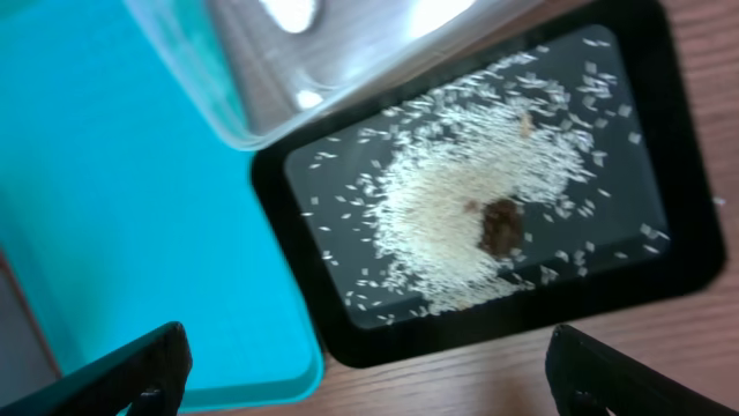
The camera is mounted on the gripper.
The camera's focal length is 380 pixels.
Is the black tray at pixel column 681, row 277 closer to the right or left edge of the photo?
Right

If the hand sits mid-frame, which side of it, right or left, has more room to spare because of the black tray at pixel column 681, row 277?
Left

